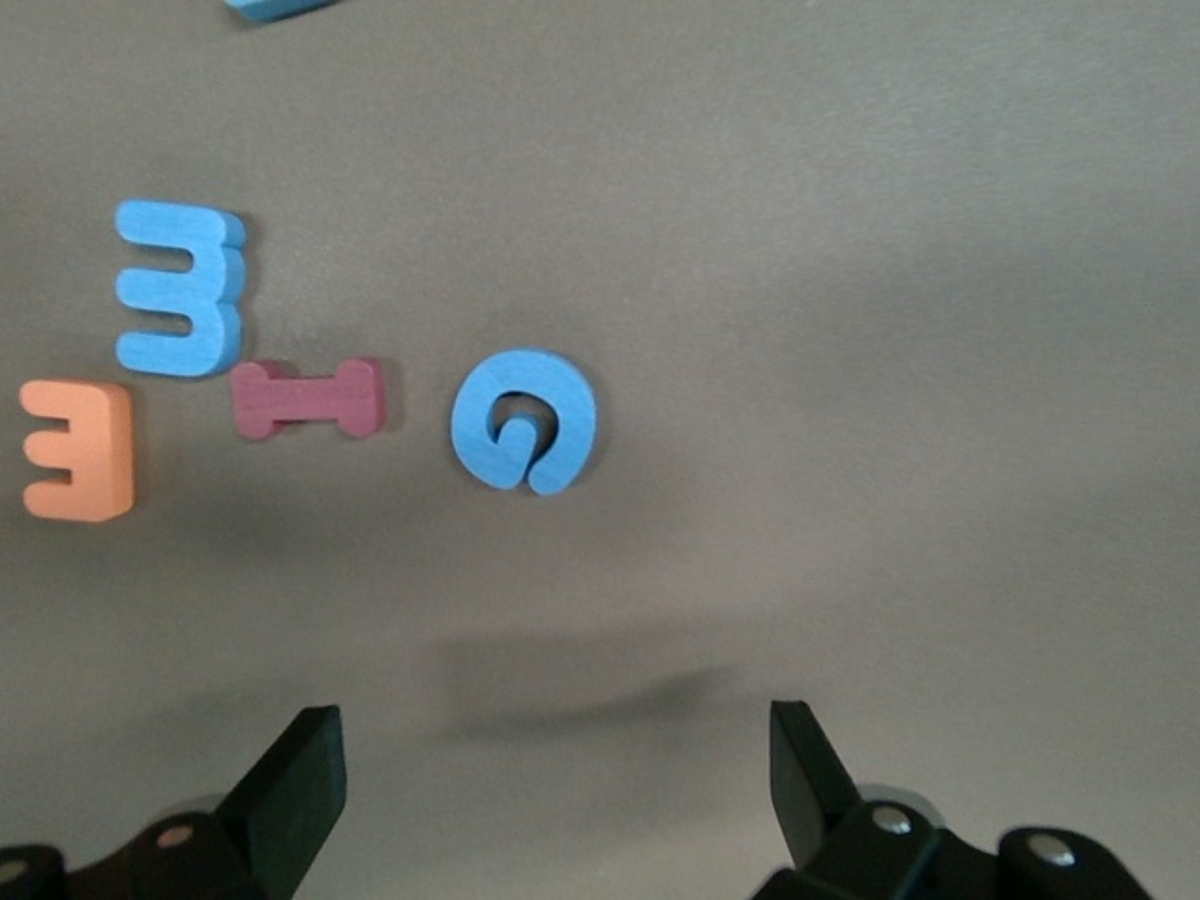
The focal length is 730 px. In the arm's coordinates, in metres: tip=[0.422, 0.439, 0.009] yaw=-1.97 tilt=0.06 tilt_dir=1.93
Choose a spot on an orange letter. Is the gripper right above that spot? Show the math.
Orange letter: at (94, 449)
Where the gripper would land: (562, 687)
Error right in the image: about -0.104 m
Error up in the image: about 0.061 m
Image right, in the arm's axes = (cos(yaw), sin(yaw)) = (cos(-1.97), sin(-1.97)) = (-0.389, -0.921)
Image up, in the arm's axes = (-sin(yaw), cos(yaw)) = (0.921, -0.389)
Move = error right * image right + error up * image up = -0.104 * (-0.389, -0.921) + 0.061 * (0.921, -0.389) = (0.097, 0.072) m
Goal = tip + move = (0.422, 0.439) + (0.097, 0.072) = (0.519, 0.511) m
Length of the move = sqrt(0.097^2 + 0.072^2) = 0.121 m
Lined up (within 0.02 m)? 0.121 >= 0.02, so no
